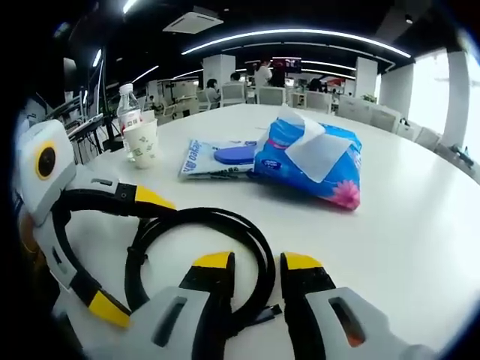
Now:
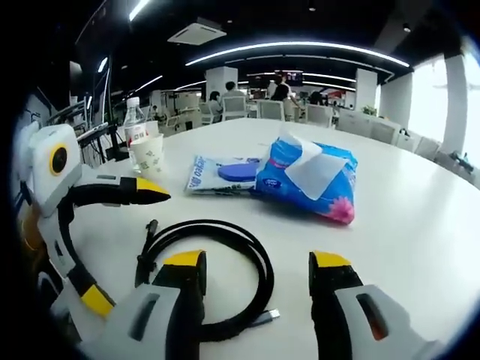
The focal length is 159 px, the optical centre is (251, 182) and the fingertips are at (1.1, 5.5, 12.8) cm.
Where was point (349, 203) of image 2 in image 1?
[355, 187]
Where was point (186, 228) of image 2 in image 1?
[180, 216]
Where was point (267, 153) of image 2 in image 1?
[265, 135]
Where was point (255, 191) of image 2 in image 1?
[253, 174]
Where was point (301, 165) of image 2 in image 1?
[302, 145]
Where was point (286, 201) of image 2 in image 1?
[286, 184]
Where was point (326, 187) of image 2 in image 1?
[330, 169]
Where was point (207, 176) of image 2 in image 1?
[202, 160]
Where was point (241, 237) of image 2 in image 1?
[239, 224]
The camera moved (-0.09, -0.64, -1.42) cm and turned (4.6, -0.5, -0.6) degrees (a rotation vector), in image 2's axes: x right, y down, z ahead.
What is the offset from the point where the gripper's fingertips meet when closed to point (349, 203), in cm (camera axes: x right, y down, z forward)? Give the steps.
Same point in image 1: (355, 187)
Lens distortion: too large to triangulate
Estimated depth: about 16.3 cm
Right of the camera: about 11.7 cm
Down from the camera: about 2.5 cm
From the fingertips = (right, down, depth) - fingertips = (11.7, 2.5, 16.3) - (1.1, 5.5, 12.8) = (10.6, -3.0, 3.5) cm
Between the fingers? no
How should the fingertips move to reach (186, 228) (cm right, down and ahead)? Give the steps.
Same point in image 1: (180, 216)
Lens distortion: small
With the camera's turn undone = (180, 216) rotated by (-4.6, 0.5, 0.6) degrees = (180, 229)
Shift in x = 180 - 186 = -6 px, too small to triangulate
Estimated depth: about 16.3 cm
Right of the camera: about -7.4 cm
Down from the camera: about 5.2 cm
From the fingertips = (right, down, depth) - fingertips = (-7.4, 5.2, 16.3) - (1.1, 5.5, 12.8) = (-8.5, -0.3, 3.5) cm
Between the fingers? no
